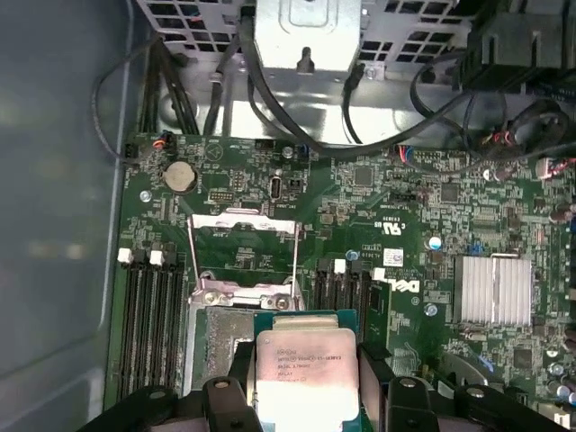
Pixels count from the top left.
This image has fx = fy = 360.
green motherboard position in the image:
<404, 208>
